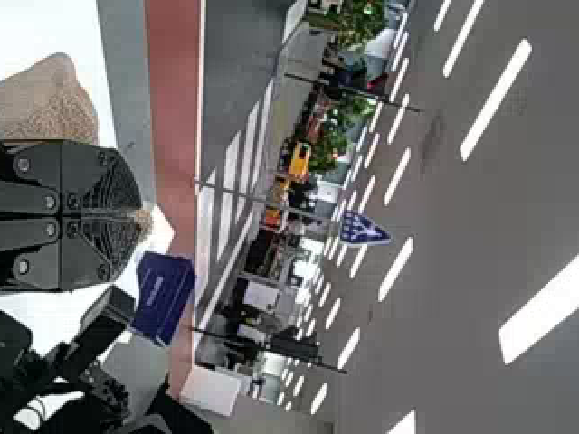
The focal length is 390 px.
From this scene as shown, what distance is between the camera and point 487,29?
4900 millimetres

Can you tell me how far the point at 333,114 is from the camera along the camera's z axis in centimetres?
1189.2

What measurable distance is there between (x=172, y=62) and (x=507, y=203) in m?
2.832

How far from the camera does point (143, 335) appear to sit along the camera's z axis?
2.355 m

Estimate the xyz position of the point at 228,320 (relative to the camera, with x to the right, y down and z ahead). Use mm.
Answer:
(-1429, 2435, 9133)

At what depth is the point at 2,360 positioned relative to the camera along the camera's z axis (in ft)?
1.092

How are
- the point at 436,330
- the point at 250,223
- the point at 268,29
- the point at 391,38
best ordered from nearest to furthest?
1. the point at 436,330
2. the point at 268,29
3. the point at 250,223
4. the point at 391,38

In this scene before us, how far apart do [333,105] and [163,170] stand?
9.416 metres

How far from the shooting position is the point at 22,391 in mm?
343

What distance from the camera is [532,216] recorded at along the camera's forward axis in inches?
110.94

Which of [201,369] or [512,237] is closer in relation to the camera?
[512,237]

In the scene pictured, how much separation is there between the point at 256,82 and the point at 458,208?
122.78 inches

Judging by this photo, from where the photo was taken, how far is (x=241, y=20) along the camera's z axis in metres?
4.035

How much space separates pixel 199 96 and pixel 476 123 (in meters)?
2.897

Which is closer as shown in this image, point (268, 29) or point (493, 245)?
point (493, 245)

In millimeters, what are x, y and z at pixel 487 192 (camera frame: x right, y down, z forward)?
(1800, -224, 3630)

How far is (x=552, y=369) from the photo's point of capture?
219.6 centimetres

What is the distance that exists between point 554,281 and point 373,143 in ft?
30.528

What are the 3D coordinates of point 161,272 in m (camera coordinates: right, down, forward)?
(-0.838, 0.361, 2.534)

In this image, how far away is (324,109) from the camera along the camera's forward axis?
38.109ft

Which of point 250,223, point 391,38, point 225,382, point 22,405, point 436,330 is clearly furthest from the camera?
point 391,38

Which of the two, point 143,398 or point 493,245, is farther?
point 143,398

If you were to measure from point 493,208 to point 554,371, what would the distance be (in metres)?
1.582
